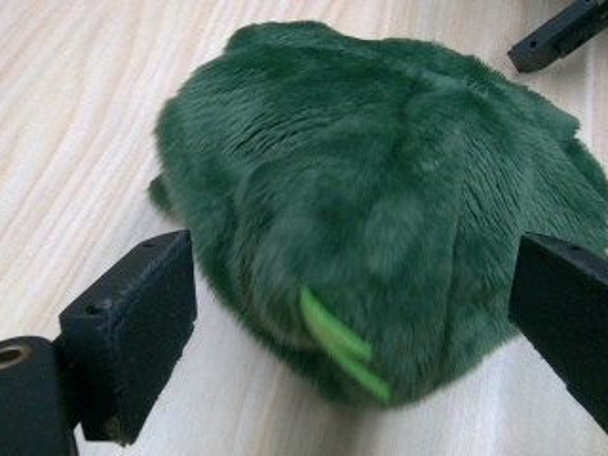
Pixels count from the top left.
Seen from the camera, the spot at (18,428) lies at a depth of 5.1 cm.
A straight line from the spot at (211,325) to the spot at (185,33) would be 16.2 cm long.
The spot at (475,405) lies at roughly 15.1 cm from the camera.
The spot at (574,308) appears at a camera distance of 7.7 cm.
